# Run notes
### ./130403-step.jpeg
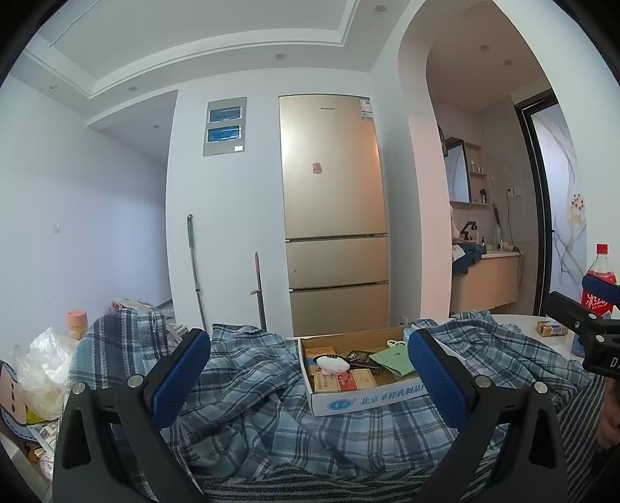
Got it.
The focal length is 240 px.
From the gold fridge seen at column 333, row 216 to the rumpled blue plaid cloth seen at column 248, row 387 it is three feet.
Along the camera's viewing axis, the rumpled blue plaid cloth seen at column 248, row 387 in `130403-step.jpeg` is one foot out.
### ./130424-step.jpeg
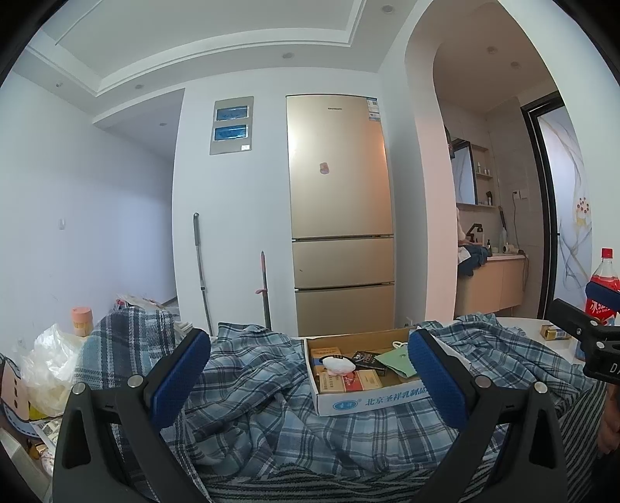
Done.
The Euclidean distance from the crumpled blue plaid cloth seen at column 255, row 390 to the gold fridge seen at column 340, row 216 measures three feet.
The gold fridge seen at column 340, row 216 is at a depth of four feet.
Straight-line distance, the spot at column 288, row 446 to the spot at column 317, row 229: three feet.
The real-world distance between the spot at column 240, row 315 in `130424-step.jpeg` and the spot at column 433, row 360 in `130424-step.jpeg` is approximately six feet.
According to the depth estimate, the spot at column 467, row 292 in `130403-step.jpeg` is four feet from the camera.
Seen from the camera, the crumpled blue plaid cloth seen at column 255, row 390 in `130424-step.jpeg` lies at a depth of one foot.
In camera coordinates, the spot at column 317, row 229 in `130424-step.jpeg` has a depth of four feet.
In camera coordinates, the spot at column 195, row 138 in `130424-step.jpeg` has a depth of five feet.
